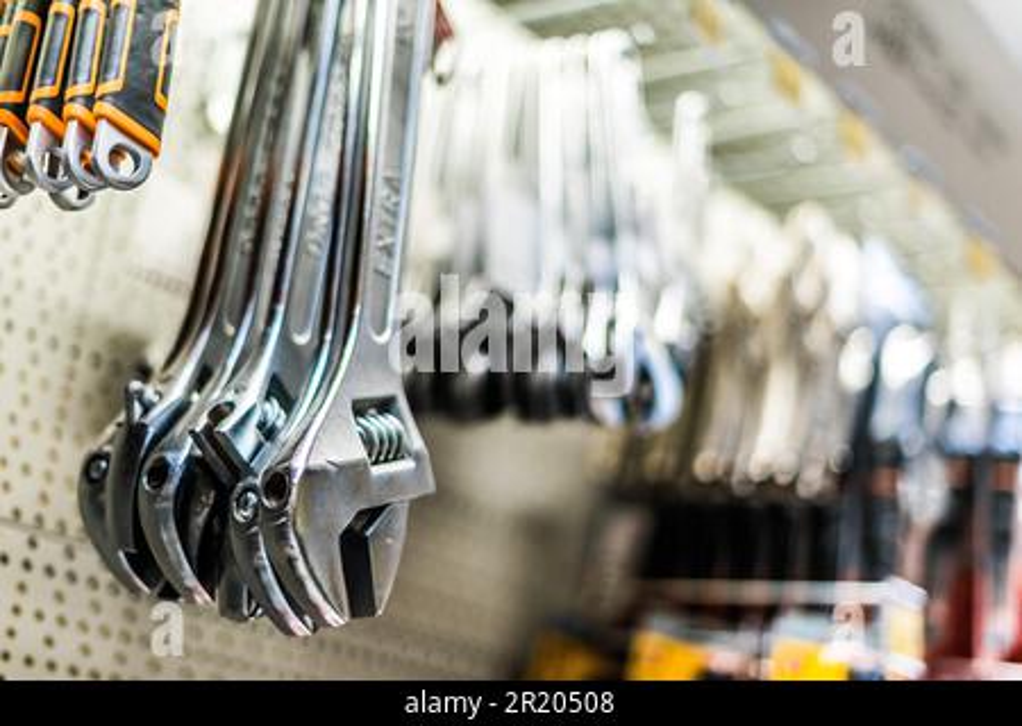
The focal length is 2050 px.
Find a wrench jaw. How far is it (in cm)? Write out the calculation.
Pixel: (359, 507)
Opposite edges: (341, 615), (378, 398)
Apparent span = sqrt((378 - 341)^2 + (615 - 398)^2) = 220 px
Actual span: about 9.4 cm
Distance = focal length * actual span / apparent span = 2050 * 9.4 / 220 = 87.6 cm
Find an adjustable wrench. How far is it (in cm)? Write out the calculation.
Pixel: (627, 241)
Opposite edges: (609, 32), (646, 427)
Apparent span = sqrt((646 - 609)^2 + (427 - 32)^2) = 397 px
Actual span: about 22.8 cm
Distance = focal length * actual span / apparent span = 2050 * 22.8 / 397 = 117.7 cm
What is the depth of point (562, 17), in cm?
121.6
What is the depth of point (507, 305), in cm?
112.0
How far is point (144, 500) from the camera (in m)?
0.87
